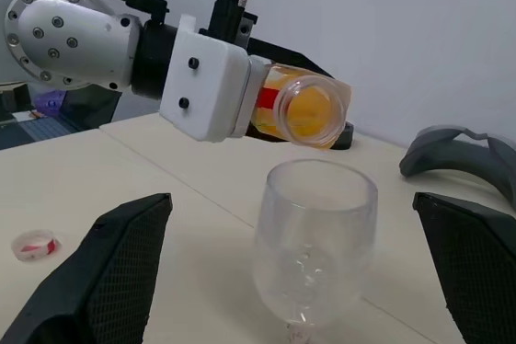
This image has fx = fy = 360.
Could you tell me whether the bottle at (302, 110) would fit into a gap 3 inches wide? (yes/no)
yes
